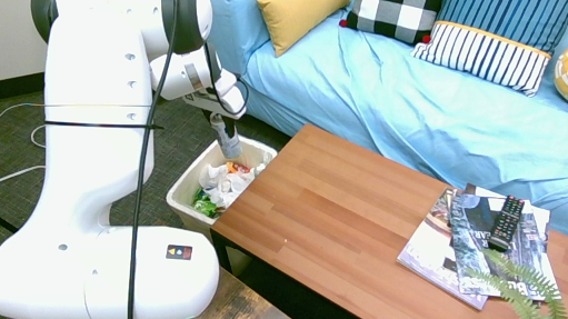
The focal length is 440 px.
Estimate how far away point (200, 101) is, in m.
1.138
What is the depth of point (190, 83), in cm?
93.5
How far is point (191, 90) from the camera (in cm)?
95.2
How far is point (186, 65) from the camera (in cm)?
92.0
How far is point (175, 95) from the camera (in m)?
0.941
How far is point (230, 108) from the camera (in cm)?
106.6
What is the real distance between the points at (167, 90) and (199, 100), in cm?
21.4
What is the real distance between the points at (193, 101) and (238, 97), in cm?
15.4
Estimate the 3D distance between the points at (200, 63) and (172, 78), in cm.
6.5
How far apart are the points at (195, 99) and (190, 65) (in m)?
0.234
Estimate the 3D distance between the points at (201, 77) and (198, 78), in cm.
0.7
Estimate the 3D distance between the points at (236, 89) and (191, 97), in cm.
15.1
